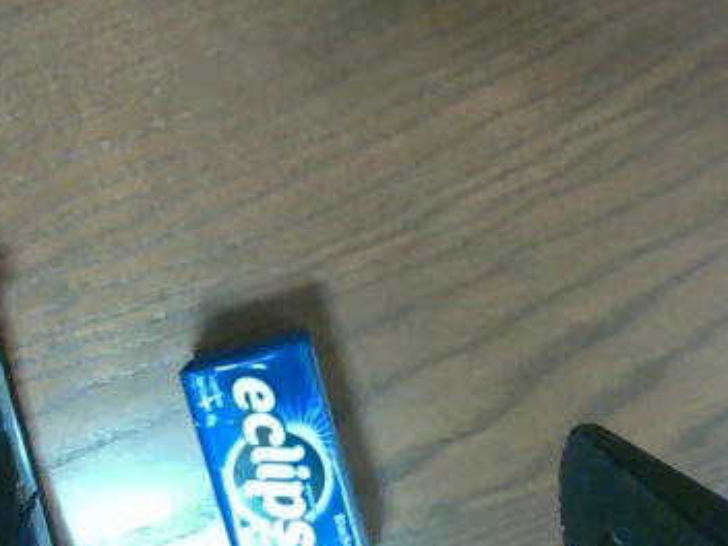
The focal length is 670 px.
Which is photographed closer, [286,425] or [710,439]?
[286,425]

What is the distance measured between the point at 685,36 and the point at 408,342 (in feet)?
0.404

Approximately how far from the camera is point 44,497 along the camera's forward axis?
212 mm

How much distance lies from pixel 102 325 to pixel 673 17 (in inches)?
7.80

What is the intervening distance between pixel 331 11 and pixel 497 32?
50mm

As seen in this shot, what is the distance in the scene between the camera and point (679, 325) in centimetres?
21.9

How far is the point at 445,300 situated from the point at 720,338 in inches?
3.30

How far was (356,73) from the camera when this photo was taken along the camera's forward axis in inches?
8.00

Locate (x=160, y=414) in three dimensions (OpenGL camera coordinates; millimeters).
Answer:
(-66, -46, -211)

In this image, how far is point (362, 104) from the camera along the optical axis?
0.204m

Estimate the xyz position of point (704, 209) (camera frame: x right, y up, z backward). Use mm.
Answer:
(101, 19, -215)

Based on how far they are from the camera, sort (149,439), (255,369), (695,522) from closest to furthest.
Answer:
1. (695,522)
2. (255,369)
3. (149,439)

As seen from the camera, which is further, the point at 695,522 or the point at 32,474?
the point at 32,474

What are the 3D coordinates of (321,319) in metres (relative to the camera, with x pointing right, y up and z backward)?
(-0.014, -0.014, -0.211)

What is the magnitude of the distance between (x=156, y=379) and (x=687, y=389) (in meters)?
0.165

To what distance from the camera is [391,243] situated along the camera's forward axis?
21.0 cm

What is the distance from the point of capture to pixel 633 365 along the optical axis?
21.9 cm

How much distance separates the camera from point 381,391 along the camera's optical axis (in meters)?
0.215

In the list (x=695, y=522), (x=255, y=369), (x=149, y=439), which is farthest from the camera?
(x=149, y=439)

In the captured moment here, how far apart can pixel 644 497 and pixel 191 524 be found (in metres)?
0.172

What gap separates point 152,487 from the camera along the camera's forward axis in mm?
214

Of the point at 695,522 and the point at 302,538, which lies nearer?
the point at 695,522

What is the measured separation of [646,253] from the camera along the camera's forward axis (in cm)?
21.5
